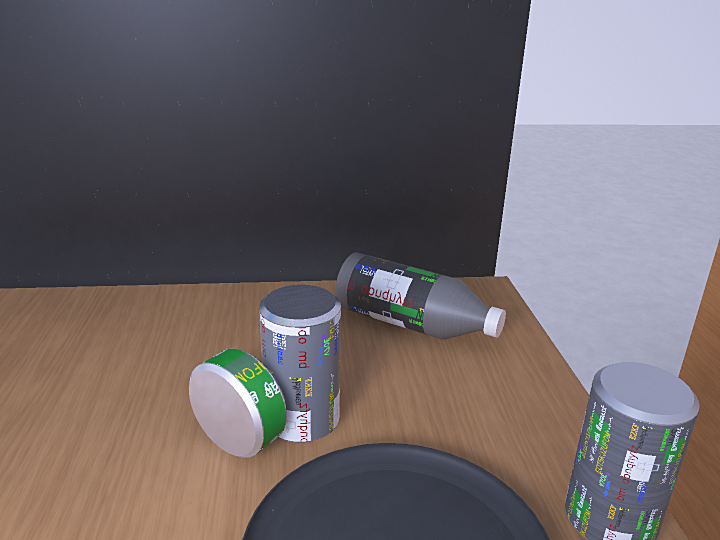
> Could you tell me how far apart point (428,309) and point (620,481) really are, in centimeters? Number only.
28
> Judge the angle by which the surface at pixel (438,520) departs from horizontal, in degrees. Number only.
0
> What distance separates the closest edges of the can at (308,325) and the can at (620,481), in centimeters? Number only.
19
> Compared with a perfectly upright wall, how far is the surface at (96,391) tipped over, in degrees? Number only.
90
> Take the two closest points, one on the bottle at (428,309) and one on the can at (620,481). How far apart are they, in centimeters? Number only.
19
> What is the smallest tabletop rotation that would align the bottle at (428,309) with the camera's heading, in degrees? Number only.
61
